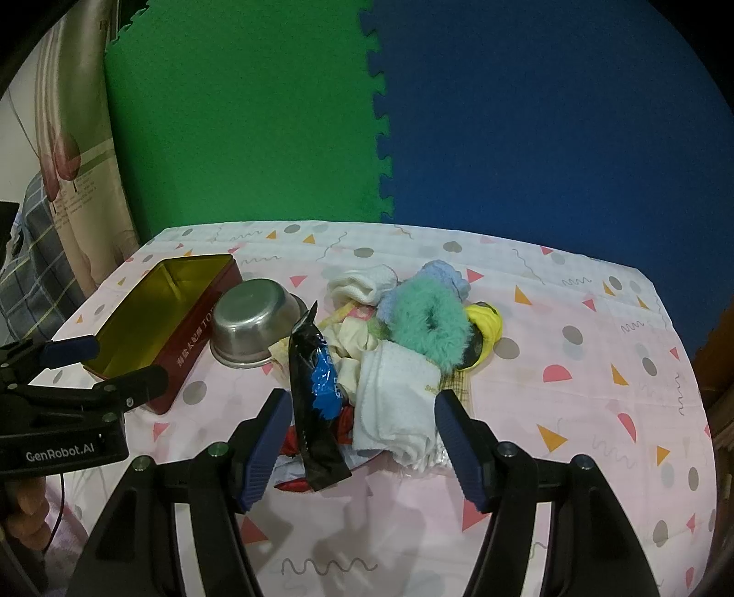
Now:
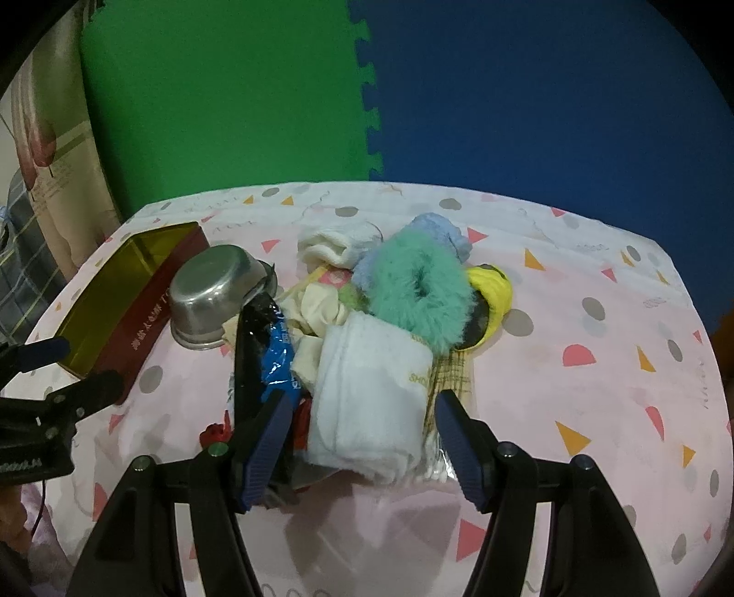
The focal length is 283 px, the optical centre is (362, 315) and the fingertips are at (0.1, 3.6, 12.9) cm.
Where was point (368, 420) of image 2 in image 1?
[399, 418]
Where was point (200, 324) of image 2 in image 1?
[242, 347]
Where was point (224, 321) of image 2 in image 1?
[269, 346]
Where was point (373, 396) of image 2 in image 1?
[401, 401]
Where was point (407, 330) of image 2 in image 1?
[422, 354]
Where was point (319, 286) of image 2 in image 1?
[353, 321]
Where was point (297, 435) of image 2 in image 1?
[341, 433]
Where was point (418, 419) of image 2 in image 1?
[432, 417]
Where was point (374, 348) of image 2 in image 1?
[400, 367]
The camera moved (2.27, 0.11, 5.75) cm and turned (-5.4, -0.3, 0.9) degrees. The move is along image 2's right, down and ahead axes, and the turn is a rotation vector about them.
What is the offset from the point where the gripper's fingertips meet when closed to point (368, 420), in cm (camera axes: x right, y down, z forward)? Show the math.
Same point in image 1: (399, 418)
Lens distortion: small
Corrected for the turn = (399, 418) rotated by (5.4, 0.3, -0.9) degrees = (401, 388)
Parallax in x = 401 - 368 = 33 px
Pixels from centre = 401 - 362 = 39 px
Depth = (focal length · move right - pixels from centre · move ahead) / parallax = (283 · 2.27 - 39 · 5.75) / 33 = (642.41 - 224.25) / 33 = 418.16 / 33 = 12.7 cm
Right of the camera ≈ 0.3 cm
Down from the camera ≈ 5.0 cm
Offset = (right, down, depth) - fingertips = (0.3, 5.0, 12.7) - (0.1, 3.6, 12.9) = (0.2, 1.4, -0.2) cm
Would closing now pinch that exact spot? maybe
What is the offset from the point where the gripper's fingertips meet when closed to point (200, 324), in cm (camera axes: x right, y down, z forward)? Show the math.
Same point in image 1: (242, 347)
Lens distortion: too large to triangulate
Depth ≈ 22.7 cm
Right of the camera ≈ -14.7 cm
Down from the camera ≈ 0.8 cm
Offset = (right, down, depth) - fingertips = (-14.7, 0.8, 22.7) - (0.1, 3.6, 12.9) = (-14.8, -2.8, 9.8) cm
Would closing now pinch that exact spot? no
